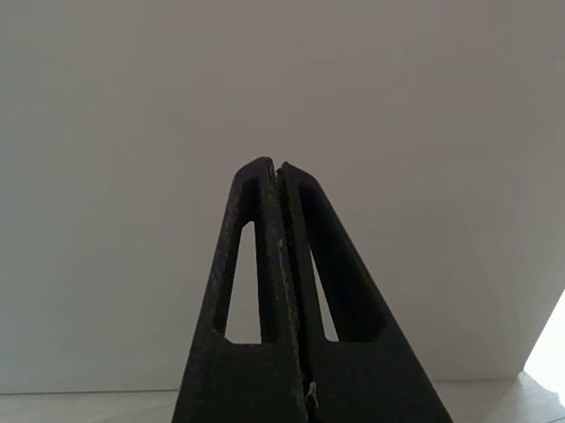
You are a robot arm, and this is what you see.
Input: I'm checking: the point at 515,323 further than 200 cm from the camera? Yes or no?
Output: No.
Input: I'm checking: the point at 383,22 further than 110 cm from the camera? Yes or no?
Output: No.
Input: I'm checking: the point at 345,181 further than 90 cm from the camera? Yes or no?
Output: No.
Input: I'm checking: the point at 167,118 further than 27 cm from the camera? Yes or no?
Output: Yes.
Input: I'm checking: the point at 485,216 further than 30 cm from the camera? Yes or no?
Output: Yes.
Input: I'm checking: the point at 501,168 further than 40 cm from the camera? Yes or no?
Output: Yes.
